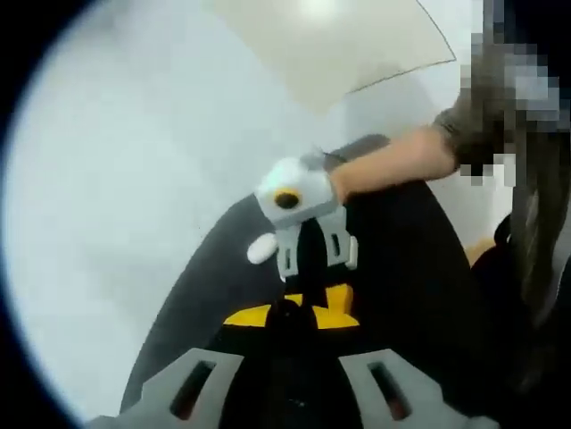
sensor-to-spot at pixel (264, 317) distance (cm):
9.2
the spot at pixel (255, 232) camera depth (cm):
43.3
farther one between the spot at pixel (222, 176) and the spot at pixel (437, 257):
spot at pixel (222, 176)
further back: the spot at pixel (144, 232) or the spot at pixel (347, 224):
spot at pixel (144, 232)
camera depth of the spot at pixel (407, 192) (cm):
23.6
